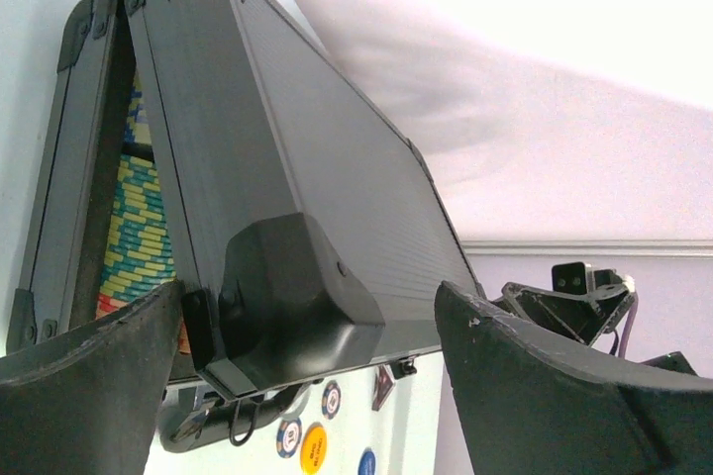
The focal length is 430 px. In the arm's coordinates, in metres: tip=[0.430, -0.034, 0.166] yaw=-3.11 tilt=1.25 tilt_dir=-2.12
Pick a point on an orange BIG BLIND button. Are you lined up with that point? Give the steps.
Orange BIG BLIND button: at (315, 444)
Where the gripper would land if lowered straight down: (309, 292)
Gap right in the image: about 0.270 m
Gap up in the image: about -0.188 m
Image right, in the arm's axes = (cos(yaw), sin(yaw)) = (cos(-3.11), sin(-3.11)) = (-1.000, -0.032)
Image up, in the arm's axes = (-sin(yaw), cos(yaw)) = (0.032, -1.000)
Move = gap right * image right + gap up * image up = 0.270 * (-1.000, -0.032) + (-0.188) * (0.032, -1.000) = (-0.276, 0.179) m
New position = tip + move = (0.430, -0.034) + (-0.276, 0.179) = (0.154, 0.145) m
Distance to move = sqrt((-0.276)^2 + 0.179^2) = 0.329 m
Lined up (within 0.02 m)? 0.329 >= 0.02, so no
